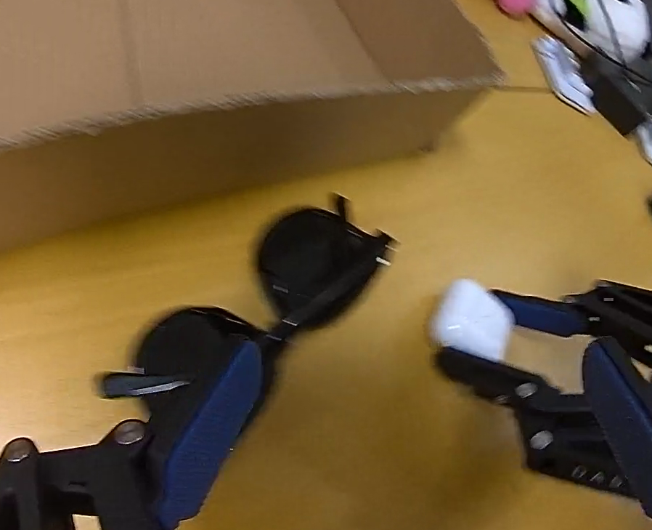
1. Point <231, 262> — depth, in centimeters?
19.4
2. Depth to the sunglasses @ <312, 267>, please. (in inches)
7.7
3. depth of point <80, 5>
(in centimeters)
20.2
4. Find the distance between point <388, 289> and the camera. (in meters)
0.220
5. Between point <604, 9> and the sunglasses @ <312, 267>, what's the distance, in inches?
21.4
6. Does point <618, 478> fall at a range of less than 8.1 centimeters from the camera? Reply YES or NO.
NO
